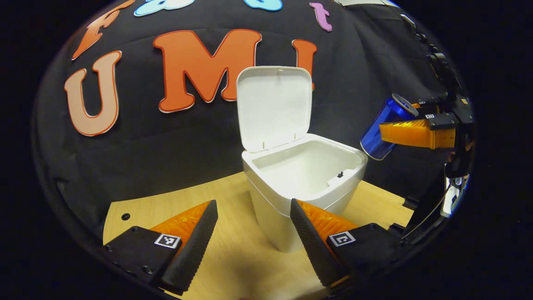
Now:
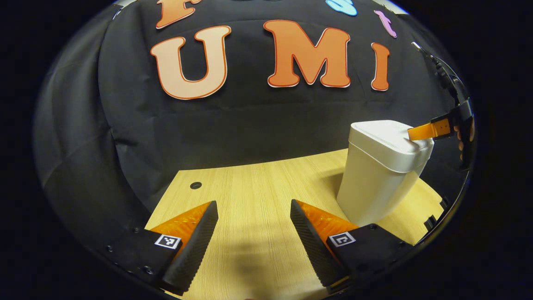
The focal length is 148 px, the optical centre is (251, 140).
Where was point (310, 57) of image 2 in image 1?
[206, 69]
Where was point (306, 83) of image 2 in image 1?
[204, 101]
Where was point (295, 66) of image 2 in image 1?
[189, 84]
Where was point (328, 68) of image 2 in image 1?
[229, 79]
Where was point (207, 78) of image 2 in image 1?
[103, 112]
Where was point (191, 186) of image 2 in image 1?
[122, 217]
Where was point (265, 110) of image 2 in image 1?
[163, 138]
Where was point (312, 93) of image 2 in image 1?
[215, 111]
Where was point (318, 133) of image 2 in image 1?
[229, 153]
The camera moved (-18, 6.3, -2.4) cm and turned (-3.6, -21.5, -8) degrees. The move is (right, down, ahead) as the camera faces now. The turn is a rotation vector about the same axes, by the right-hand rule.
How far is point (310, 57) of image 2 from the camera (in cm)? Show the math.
Match in image 1: (206, 69)
Lens distortion: too large to triangulate
Depth ≈ 46.8 cm
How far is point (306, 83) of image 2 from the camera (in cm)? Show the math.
Match in image 1: (204, 101)
Lens distortion: too large to triangulate
Depth ≈ 53.6 cm
